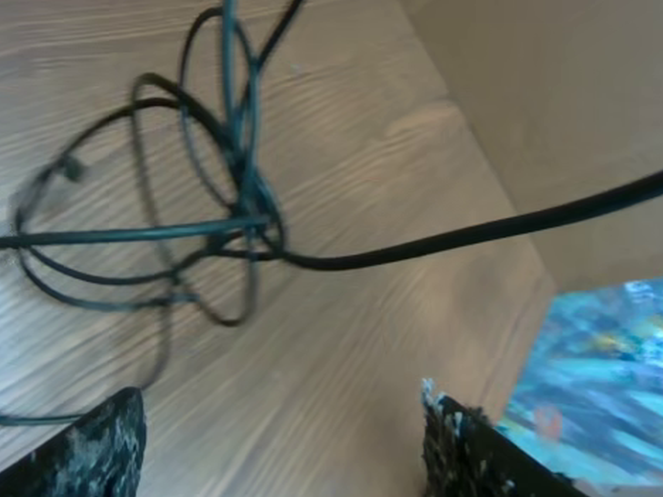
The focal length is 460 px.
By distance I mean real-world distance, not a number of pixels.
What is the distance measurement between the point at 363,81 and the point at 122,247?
452 millimetres

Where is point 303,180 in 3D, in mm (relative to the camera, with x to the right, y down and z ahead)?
(-34, -80, 544)

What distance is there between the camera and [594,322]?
93.8 cm

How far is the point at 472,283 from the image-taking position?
72.4 centimetres

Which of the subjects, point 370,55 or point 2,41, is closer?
point 2,41

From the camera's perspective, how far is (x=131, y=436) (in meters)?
0.08

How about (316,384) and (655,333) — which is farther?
(655,333)

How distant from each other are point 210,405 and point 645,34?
2.476 feet

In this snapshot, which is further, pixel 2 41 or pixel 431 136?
pixel 431 136

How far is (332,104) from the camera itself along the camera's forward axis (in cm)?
62.0

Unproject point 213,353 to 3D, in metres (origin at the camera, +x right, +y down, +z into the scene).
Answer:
(-0.107, 0.094, 0.406)

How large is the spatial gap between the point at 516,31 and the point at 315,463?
71.0 centimetres

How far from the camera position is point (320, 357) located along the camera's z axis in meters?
0.49

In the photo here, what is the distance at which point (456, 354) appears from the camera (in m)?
0.65

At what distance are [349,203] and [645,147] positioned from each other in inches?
19.39

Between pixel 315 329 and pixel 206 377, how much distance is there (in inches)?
5.40

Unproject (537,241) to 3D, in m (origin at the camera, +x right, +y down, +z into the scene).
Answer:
(0.386, -0.013, 0.903)

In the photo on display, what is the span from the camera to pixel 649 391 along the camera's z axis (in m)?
0.95

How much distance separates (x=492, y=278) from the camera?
0.77 meters

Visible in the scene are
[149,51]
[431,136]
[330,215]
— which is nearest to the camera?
[149,51]

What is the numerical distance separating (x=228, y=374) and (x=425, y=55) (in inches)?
26.65

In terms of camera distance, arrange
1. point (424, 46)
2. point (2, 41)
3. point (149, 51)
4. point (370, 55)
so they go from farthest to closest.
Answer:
point (424, 46) → point (370, 55) → point (149, 51) → point (2, 41)

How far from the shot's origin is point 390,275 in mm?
599
